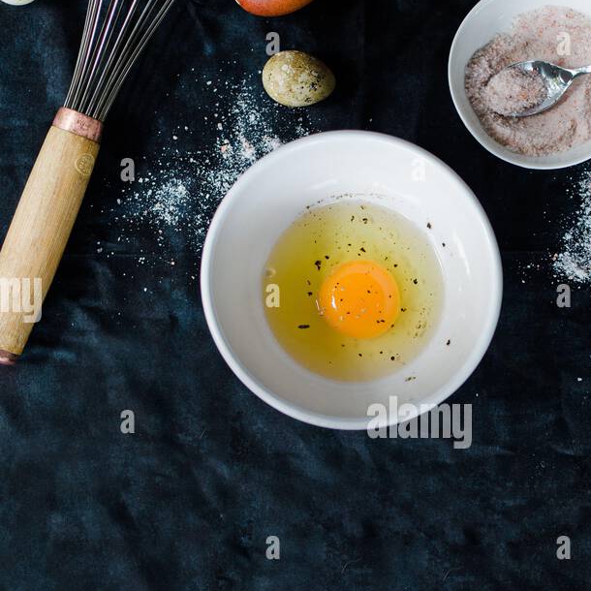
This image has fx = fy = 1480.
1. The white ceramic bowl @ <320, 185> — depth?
71.8 cm.
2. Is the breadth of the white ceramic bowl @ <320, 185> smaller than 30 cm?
Yes.
